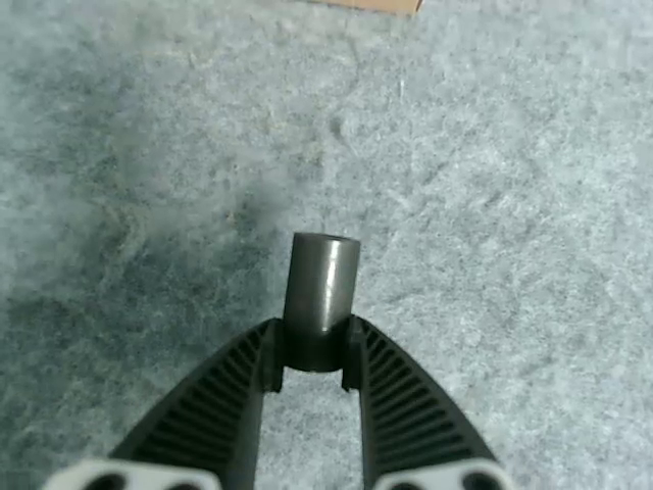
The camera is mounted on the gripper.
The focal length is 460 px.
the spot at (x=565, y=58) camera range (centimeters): 22
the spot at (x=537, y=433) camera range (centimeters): 17
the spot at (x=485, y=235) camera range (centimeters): 19
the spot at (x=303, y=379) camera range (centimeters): 16
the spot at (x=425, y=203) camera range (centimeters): 19
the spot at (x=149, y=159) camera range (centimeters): 18
